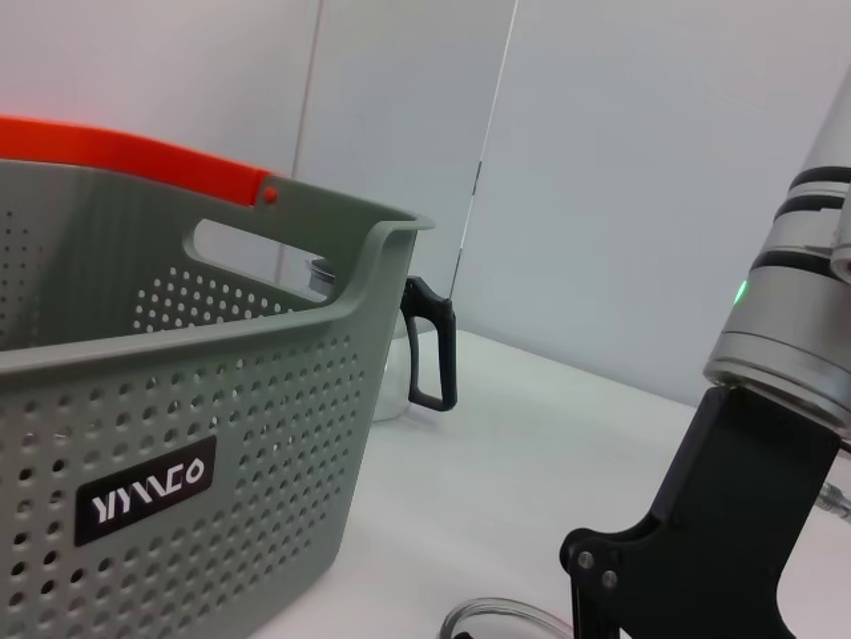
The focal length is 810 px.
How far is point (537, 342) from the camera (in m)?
1.01
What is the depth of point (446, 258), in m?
1.00
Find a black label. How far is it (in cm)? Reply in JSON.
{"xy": [148, 495], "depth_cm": 27.3}
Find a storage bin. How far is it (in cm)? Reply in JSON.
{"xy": [201, 439], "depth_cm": 28.8}
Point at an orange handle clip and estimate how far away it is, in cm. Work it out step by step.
Location: (134, 148)
Endpoints: (130, 174), (137, 136)
Size in the image = √((137 − 130)² + (174 − 136)²) = 39 px
True size ≈ 2.4 cm
Distance = focal length × true size ÷ size in the image = 810 × 2.4 ÷ 39 = 49.8 cm
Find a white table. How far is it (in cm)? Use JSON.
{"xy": [533, 465], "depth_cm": 64.6}
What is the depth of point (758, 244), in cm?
87.4
